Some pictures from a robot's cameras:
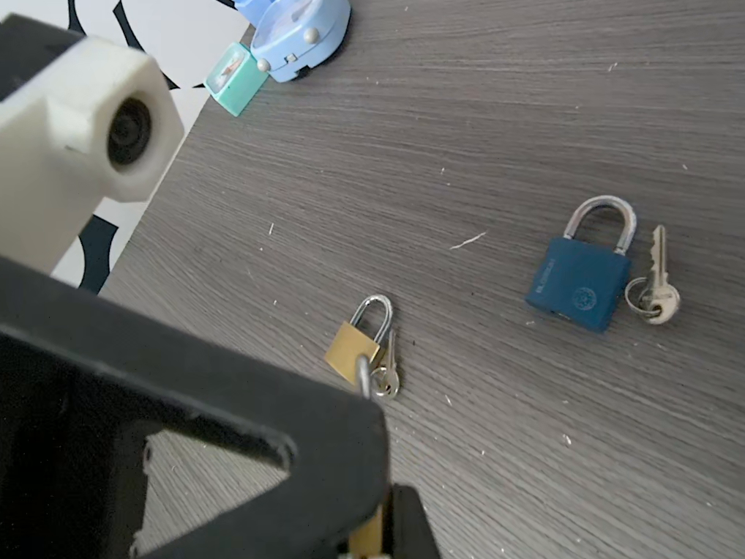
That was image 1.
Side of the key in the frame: right.
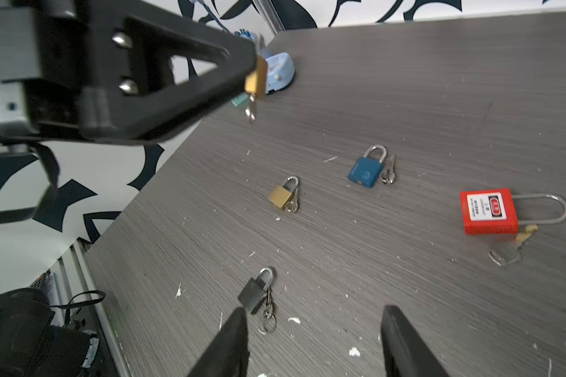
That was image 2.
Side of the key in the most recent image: right.
